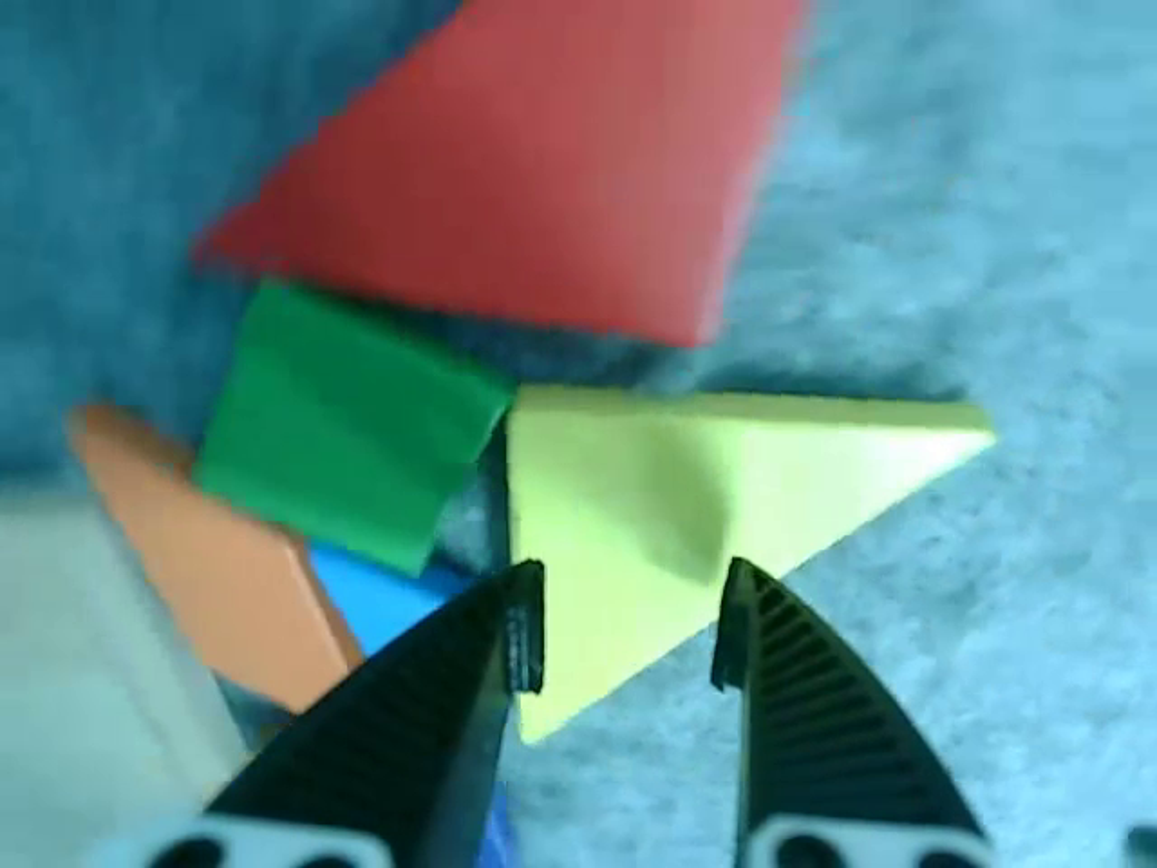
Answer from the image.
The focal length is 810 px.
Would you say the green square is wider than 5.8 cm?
No.
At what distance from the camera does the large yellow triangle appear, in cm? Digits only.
12.1
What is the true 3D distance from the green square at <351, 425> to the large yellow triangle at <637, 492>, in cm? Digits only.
4.2
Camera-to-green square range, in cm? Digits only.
11.5
